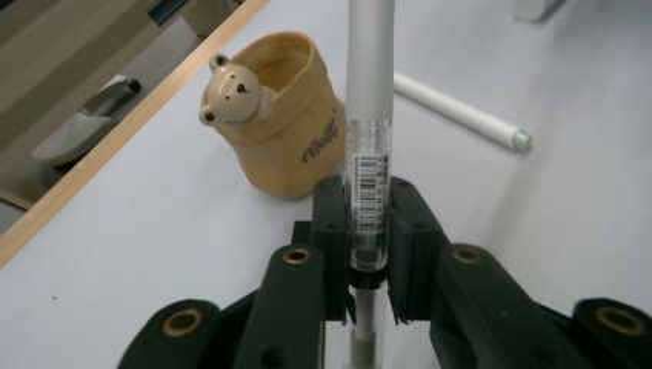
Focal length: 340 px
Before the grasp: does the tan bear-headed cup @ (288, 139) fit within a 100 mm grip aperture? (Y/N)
Y
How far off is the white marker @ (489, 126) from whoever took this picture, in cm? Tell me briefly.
Relative to the camera, the white marker @ (489, 126) sits at a depth of 20.2 cm.
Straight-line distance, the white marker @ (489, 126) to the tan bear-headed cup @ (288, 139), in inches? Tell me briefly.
The white marker @ (489, 126) and the tan bear-headed cup @ (288, 139) are 4.8 in apart.
